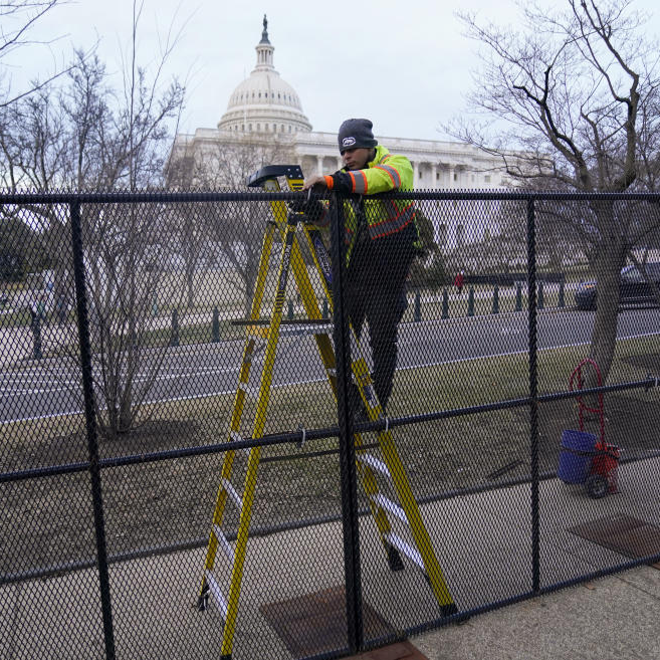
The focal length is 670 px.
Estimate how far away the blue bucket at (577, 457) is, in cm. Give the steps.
Opposite edges: (580, 430), (570, 484)
True span ~ 39.1 cm
Span in the image = sqrt((580 - 570)**2 + (484 - 430)**2) = 55 px
Depth = focal length * true span / span in the image = 670 * 39.1 / 55 = 476.3 cm
